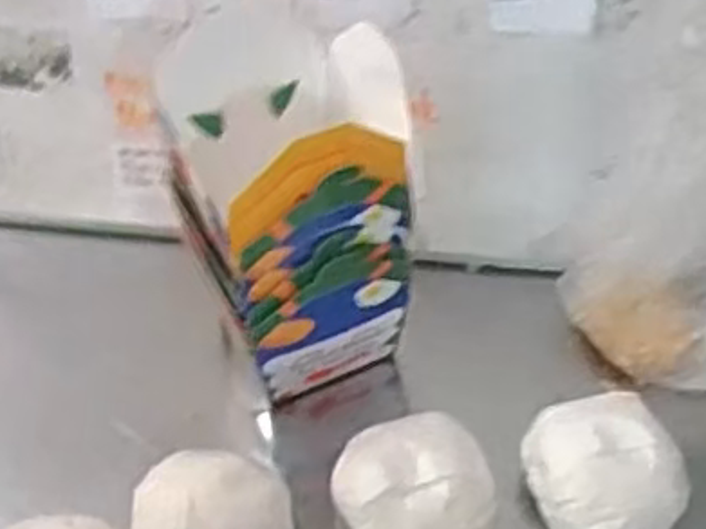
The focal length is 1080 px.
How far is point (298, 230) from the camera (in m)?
0.549
